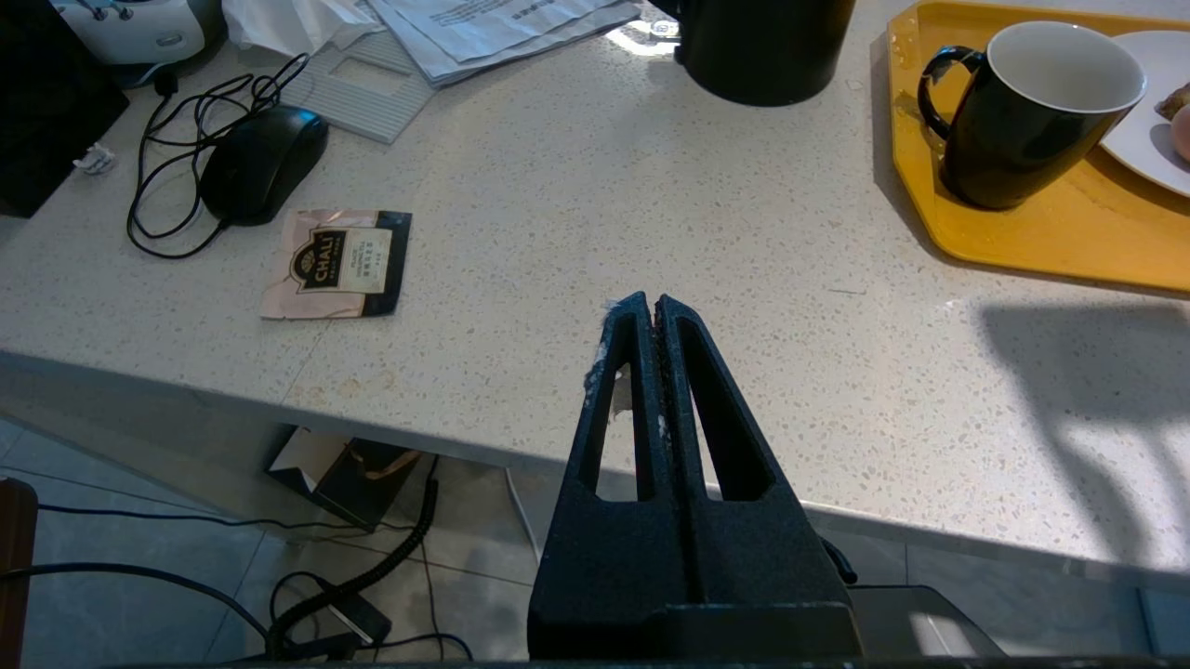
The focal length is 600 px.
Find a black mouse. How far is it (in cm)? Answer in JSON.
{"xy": [266, 154], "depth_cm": 45.2}
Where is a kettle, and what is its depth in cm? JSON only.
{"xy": [758, 49], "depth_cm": 46.6}
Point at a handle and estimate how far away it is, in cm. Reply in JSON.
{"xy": [952, 54], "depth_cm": 40.4}
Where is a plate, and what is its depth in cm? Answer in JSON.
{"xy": [1138, 140], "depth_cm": 45.0}
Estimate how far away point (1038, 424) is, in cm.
35.2
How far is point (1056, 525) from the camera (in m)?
0.323
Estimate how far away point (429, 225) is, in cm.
44.5
